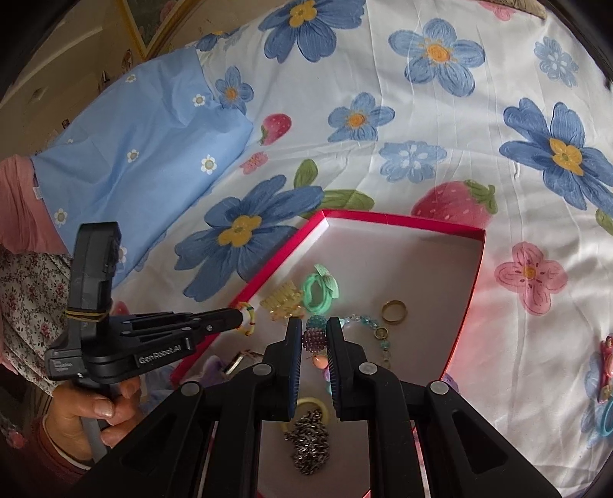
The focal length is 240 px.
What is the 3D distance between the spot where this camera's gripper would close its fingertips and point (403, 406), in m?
0.078

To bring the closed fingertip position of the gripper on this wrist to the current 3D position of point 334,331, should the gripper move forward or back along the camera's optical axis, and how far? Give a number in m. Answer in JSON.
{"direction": "back", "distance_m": 0.023}

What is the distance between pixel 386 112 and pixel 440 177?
19.3 cm

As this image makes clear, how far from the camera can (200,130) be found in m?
0.530

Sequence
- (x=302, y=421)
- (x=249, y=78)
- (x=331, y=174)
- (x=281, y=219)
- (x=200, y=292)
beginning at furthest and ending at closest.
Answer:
(x=249, y=78)
(x=331, y=174)
(x=281, y=219)
(x=200, y=292)
(x=302, y=421)

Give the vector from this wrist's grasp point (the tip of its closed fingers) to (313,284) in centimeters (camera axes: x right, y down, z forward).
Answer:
(0.2, -1.4, 11.2)

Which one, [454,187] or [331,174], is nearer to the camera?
[454,187]

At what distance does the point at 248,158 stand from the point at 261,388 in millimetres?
595

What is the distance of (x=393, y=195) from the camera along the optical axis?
12.58 inches

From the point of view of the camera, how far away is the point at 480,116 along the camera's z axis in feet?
0.921

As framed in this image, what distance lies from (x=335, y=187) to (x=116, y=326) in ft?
1.142

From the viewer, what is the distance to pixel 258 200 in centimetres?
42.1

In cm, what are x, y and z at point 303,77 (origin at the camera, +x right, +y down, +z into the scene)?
(-1.7, -42.2, 41.5)

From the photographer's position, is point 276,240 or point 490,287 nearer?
point 490,287

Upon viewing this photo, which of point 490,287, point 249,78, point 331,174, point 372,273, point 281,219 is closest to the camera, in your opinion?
point 490,287

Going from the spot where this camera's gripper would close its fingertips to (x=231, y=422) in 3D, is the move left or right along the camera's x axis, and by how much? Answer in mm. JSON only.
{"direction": "left", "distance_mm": 23}

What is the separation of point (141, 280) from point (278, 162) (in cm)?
38.8

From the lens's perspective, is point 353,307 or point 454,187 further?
point 454,187

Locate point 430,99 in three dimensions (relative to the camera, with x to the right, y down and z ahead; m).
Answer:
(0.221, -0.304, 0.319)

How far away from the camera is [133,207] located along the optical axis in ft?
1.487

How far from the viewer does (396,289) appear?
0.209m

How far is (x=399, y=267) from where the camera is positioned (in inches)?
8.87

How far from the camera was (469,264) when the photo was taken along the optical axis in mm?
188

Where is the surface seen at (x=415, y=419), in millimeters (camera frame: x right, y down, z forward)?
(35, 52, 60)

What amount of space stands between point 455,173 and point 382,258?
7.37 inches

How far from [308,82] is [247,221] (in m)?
0.354

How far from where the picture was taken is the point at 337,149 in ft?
1.324
